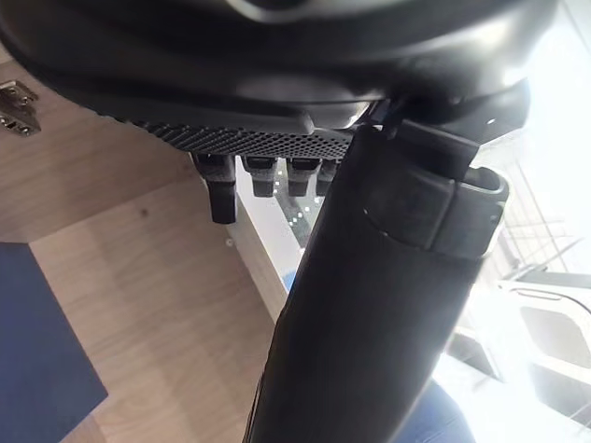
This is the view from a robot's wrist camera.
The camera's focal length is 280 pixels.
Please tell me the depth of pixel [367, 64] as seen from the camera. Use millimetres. I'd estimate 43 mm.
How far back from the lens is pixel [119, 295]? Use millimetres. Somewhere near 411 mm.
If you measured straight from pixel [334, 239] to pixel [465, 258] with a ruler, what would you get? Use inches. Around 0.9 in, point to point.
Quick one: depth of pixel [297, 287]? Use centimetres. It's about 6.3 cm away.
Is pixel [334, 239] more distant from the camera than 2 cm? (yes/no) yes
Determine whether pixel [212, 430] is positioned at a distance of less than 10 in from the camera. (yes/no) no
